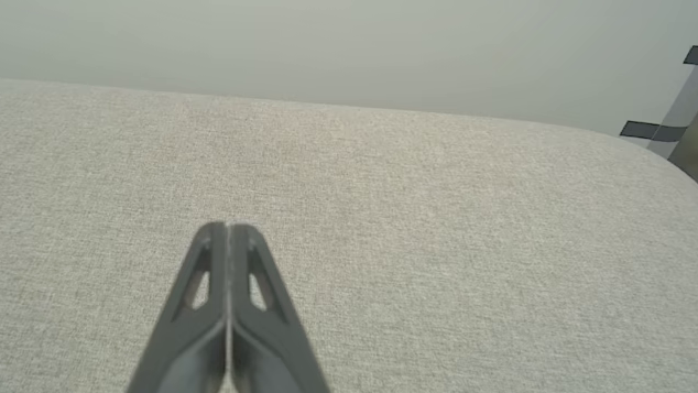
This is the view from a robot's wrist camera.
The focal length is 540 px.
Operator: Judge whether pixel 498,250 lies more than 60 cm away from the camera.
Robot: no
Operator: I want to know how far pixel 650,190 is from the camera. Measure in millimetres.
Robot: 462 mm
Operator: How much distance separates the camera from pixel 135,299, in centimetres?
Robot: 25.7 cm
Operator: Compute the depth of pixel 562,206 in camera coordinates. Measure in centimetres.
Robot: 40.9 cm
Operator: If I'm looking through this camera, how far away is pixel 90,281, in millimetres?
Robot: 258 mm
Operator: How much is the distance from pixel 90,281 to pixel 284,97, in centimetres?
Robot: 44.5 cm
